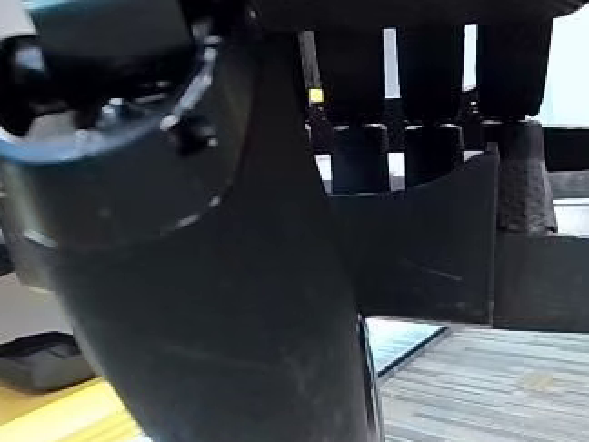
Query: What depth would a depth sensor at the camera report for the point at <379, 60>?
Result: 4.4 inches
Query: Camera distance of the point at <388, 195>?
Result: 3.3 inches
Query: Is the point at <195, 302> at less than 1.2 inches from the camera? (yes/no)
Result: no
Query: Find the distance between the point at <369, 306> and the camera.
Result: 3.5 inches
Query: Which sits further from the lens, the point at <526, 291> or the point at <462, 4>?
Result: the point at <526, 291>
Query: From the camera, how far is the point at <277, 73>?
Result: 2.5 inches
